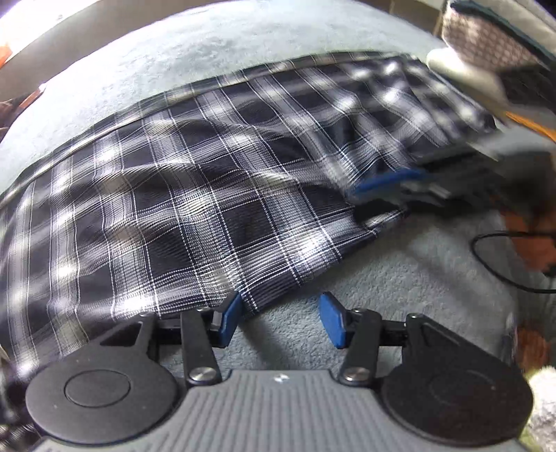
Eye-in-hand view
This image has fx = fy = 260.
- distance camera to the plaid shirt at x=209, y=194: 0.18 m.
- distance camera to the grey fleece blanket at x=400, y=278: 0.15 m.
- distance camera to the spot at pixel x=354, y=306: 0.15 m.
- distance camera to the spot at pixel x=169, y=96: 0.24 m.
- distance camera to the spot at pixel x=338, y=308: 0.10 m.
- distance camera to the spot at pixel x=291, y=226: 0.17 m.
